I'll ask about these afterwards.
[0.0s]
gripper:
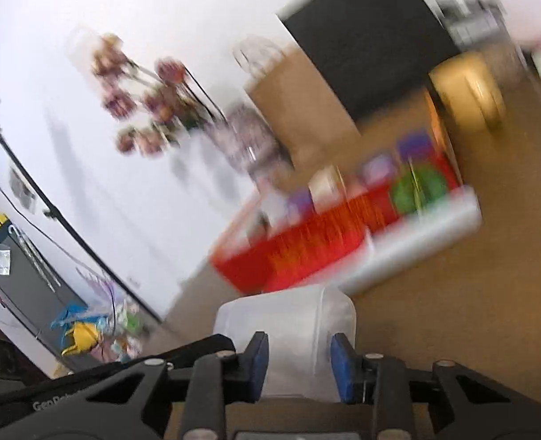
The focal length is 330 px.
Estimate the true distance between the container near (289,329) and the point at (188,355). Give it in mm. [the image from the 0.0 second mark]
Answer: 50 mm
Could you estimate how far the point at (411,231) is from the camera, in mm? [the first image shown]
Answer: 269 mm
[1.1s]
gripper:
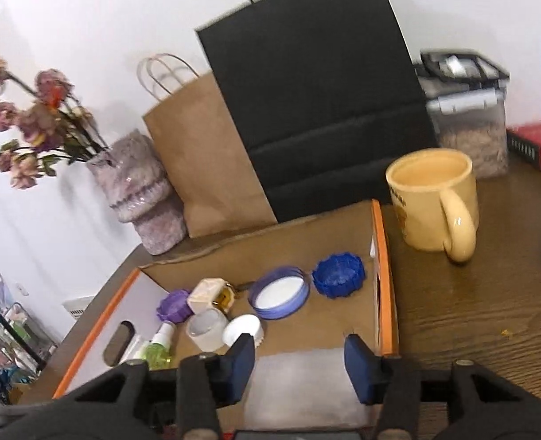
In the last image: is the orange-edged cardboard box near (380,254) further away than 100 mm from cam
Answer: yes
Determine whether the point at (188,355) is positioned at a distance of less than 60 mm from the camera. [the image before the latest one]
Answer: no
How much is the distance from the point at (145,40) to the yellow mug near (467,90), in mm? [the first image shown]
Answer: 842 mm
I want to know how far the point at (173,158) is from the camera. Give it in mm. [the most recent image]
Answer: 582 mm
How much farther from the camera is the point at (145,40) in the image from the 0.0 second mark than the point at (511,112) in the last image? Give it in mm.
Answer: 412 mm
